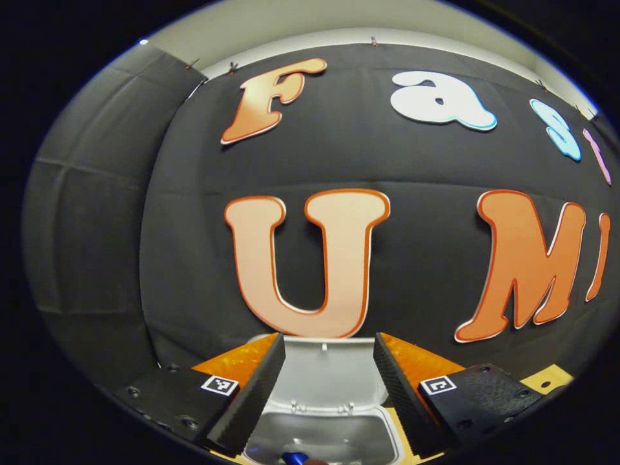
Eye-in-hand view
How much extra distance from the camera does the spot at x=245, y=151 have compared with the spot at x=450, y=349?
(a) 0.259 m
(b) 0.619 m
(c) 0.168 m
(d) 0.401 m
(c)
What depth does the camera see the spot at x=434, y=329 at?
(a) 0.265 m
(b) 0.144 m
(a)
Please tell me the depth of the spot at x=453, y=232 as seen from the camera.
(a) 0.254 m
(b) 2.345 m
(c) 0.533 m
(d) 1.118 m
(a)
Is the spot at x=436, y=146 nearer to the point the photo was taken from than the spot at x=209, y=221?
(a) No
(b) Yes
(b)
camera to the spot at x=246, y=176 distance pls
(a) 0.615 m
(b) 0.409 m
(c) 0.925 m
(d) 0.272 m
(b)
